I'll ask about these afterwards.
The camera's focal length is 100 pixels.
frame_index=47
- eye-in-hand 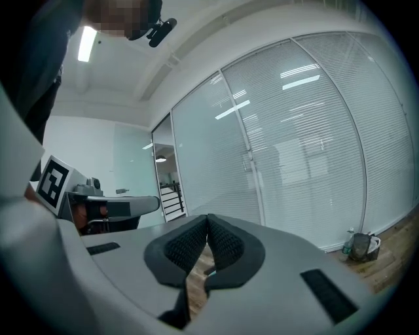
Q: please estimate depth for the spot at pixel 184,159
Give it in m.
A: around 1.45 m
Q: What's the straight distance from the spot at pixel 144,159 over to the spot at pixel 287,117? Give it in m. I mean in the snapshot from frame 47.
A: around 2.54 m
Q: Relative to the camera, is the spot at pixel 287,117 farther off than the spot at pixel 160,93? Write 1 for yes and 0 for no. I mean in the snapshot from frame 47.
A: 0
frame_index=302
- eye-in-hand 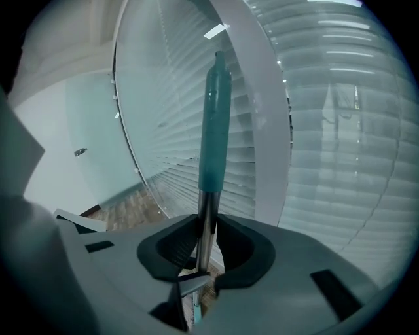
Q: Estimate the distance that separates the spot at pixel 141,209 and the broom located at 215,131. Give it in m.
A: around 1.58 m
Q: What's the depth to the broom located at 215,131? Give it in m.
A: around 0.08 m
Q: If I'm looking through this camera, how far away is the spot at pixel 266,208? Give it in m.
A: around 0.13 m
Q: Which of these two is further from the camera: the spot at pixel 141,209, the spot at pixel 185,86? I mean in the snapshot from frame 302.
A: the spot at pixel 141,209
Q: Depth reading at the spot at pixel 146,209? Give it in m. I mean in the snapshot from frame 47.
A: around 0.12 m
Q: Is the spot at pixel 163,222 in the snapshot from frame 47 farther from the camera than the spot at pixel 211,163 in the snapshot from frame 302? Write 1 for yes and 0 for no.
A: 1
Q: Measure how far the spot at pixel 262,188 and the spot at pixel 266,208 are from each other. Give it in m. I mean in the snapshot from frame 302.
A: around 0.04 m
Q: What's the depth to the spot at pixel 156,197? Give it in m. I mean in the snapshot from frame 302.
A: around 0.89 m
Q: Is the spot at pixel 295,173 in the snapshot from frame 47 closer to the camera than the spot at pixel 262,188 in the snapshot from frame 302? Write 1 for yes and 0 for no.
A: 0
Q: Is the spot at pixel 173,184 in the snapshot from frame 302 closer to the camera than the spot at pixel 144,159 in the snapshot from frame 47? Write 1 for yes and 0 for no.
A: 1
